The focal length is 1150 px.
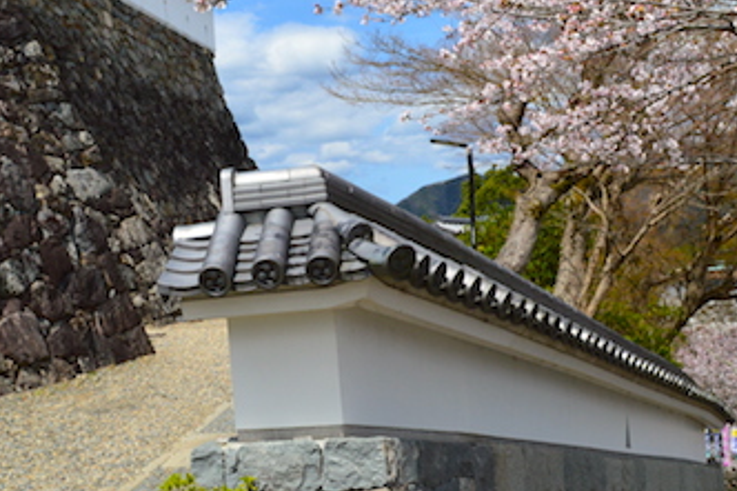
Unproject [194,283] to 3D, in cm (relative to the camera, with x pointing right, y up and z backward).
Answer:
(-75, -16, -497)

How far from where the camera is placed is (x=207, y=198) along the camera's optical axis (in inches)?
775

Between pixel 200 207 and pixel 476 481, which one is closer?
pixel 476 481

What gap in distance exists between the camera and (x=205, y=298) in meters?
5.08

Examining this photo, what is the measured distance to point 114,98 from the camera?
57.7 ft

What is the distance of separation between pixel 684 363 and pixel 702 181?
16.3 meters

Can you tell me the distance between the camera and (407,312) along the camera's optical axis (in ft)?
17.8

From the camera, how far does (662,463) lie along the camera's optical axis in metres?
12.2

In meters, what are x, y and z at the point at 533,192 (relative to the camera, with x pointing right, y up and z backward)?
(2.13, 0.68, -14.84)

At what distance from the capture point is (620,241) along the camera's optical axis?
57.7ft

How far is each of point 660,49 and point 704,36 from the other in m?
0.53

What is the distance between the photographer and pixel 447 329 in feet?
19.7

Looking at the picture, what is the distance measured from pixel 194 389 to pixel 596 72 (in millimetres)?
6096

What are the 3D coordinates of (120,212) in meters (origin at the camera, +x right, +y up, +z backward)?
(-3.19, 0.42, -14.89)

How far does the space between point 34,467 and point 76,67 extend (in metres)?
9.52

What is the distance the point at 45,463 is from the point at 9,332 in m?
2.97

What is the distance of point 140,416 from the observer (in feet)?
32.0

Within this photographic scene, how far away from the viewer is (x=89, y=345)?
11995mm

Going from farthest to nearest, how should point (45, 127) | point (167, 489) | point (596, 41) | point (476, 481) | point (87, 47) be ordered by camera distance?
point (87, 47)
point (45, 127)
point (596, 41)
point (476, 481)
point (167, 489)

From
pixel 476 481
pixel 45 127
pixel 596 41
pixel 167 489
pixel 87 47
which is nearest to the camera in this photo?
pixel 167 489

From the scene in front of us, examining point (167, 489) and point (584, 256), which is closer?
point (167, 489)

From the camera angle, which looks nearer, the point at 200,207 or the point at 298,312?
the point at 298,312

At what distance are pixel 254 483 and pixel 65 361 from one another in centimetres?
684
